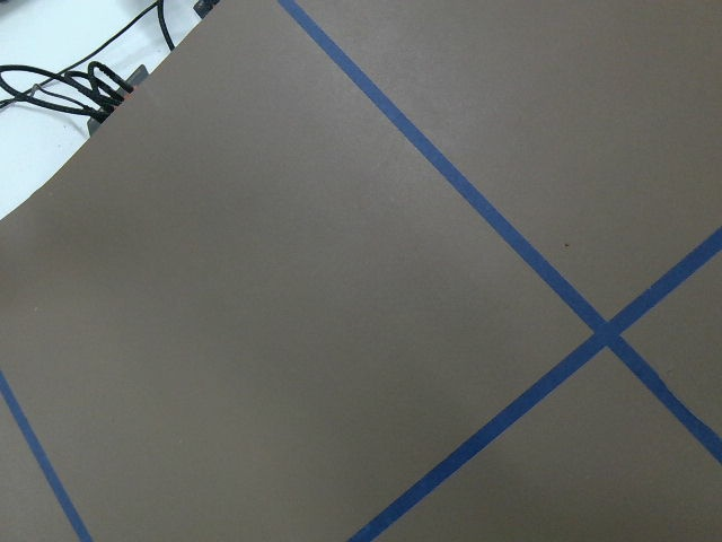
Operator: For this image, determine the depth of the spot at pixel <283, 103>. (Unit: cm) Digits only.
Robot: 41.1
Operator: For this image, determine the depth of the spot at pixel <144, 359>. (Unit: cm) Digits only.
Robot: 41.4
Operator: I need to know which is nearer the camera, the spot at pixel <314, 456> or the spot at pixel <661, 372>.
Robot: spot at pixel <661, 372>
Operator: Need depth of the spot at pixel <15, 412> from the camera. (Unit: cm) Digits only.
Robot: 44.3
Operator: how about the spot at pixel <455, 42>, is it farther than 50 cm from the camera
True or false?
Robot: False.
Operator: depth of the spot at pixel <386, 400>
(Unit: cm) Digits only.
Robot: 35.6
